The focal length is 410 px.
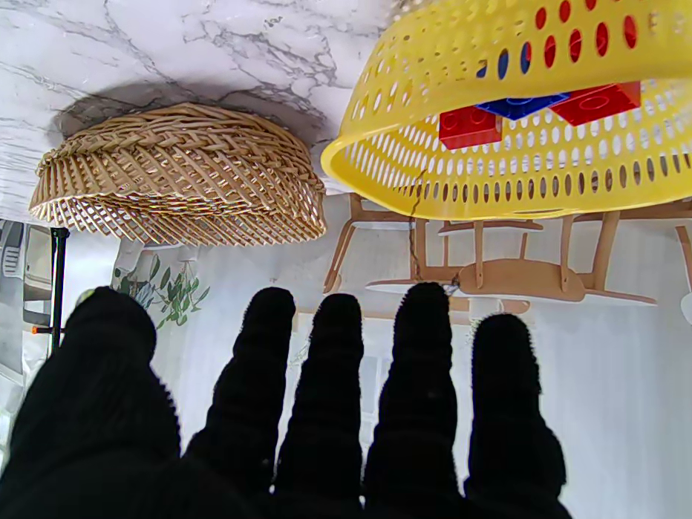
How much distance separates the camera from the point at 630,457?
558mm

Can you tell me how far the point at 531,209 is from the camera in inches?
10.94

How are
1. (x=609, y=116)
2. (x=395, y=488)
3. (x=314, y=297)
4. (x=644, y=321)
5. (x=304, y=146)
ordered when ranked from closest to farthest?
(x=395, y=488)
(x=609, y=116)
(x=304, y=146)
(x=644, y=321)
(x=314, y=297)

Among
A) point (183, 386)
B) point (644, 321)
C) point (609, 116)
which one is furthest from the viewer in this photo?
point (183, 386)

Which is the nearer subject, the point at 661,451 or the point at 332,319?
the point at 332,319

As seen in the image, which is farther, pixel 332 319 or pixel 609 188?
pixel 609 188

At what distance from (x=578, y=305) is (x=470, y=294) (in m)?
0.15

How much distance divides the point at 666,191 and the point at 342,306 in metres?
0.20

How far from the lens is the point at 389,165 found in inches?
10.20

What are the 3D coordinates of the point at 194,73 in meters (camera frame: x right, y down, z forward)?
(-0.094, -0.115, 0.249)

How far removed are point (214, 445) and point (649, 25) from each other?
17.1 cm

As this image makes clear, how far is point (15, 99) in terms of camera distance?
28.6cm

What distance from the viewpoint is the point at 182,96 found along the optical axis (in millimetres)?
278

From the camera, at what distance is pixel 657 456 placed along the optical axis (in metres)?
0.56

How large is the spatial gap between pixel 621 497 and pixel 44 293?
1536 millimetres

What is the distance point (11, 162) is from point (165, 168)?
317 mm

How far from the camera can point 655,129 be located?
0.23 metres

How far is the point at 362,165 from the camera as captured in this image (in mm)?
237

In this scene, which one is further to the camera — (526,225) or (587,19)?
(526,225)

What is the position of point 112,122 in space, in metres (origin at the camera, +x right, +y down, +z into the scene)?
(-0.178, -0.104, 0.298)

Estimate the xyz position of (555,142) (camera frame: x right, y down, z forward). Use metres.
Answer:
(0.129, -0.072, 0.267)

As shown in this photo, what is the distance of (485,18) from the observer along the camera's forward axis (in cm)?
15.9

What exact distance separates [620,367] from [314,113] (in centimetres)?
56.6
